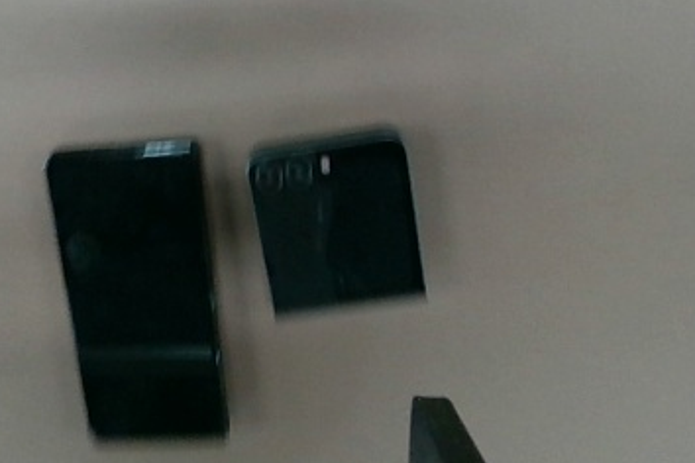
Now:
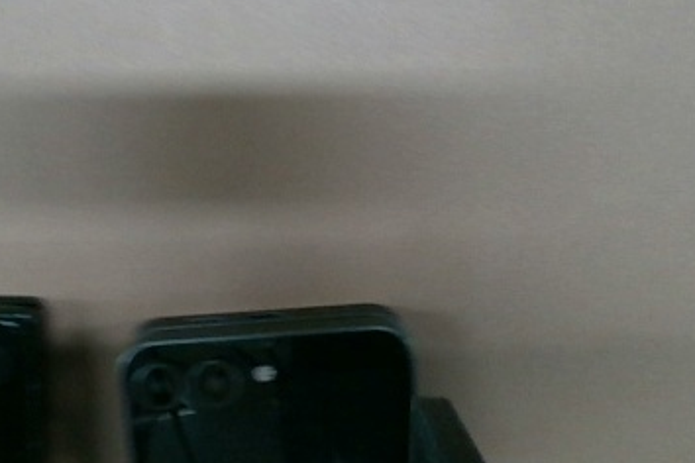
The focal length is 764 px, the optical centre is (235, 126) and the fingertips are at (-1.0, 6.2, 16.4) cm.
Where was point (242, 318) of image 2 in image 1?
[306, 140]
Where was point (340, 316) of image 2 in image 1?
[364, 134]
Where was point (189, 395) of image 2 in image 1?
[285, 183]
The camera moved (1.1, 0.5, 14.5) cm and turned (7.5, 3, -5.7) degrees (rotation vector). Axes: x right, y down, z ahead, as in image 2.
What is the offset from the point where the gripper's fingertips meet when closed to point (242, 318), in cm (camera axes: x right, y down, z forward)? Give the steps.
Same point in image 1: (306, 140)
Lens distortion: small
With the camera's turn undone = (306, 140) rotated by (-7.5, -3, 5.7) degrees = (260, 246)
Disparity in y = 246 - 318 = -72 px
Pixels from centre = 246 - 126 = 120 px
Depth = (focal length * move down - pixels from centre * move ahead) / disparity = (764 * 0.5 - 120 * 14.5) / (-72) = (382 - 1740) / (-72) = -1358 / (-72) = 18.9 cm
Right of the camera = (x - centre x) * depth / focal length = (242 - 235) * 18.9 / 764 = 0.2 cm
Down from the camera = (y - centre y) * depth / focal length = (318 - 126) * 18.9 / 764 = 4.7 cm
From the fingertips = (right, down, depth) - fingertips = (0.2, 4.7, 18.9) - (-1.0, 6.2, 16.4) = (1.2, -1.5, 2.5) cm
Is that point where the fingertips would close? no
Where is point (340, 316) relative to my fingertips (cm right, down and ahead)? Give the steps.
Same point in image 1: (364, 134)
Lens distortion: small
With the camera's turn undone = (364, 134) rotated by (-7.5, -3, 5.7) degrees = (318, 245)
Disparity in y = 245 - 316 = -71 px
Pixels from centre = 245 - 126 = 119 px
Depth = (focal length * move down - pixels from centre * move ahead) / disparity = (764 * 0.5 - 119 * 14.5) / (-71) = (382 - 1725.5) / (-71) = -1343.5 / (-71) = 18.9 cm
Right of the camera = (x - centre x) * depth / focal length = (340 - 235) * 18.9 / 764 = 2.6 cm
Down from the camera = (y - centre y) * depth / focal length = (316 - 126) * 18.9 / 764 = 4.7 cm
From the fingertips = (right, down, depth) - fingertips = (2.6, 4.7, 18.9) - (-1.0, 6.2, 16.4) = (3.6, -1.5, 2.5) cm
Is that point where the fingertips would close? no
